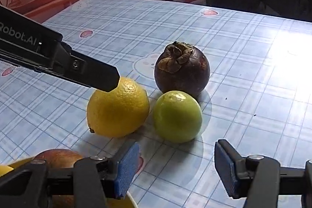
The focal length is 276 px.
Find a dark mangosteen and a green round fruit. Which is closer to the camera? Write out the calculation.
Dark mangosteen: pixel (182, 67), depth ≈ 27.3 cm
Green round fruit: pixel (177, 116), depth ≈ 23.7 cm
Comparison: 23.7 < 27.3
Closer to the camera: green round fruit
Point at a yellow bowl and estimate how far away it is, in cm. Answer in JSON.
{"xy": [129, 207], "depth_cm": 18.3}
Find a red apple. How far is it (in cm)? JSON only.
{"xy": [59, 157], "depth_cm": 18.3}
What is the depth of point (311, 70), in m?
0.307
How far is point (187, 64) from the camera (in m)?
0.275
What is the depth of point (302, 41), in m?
0.360
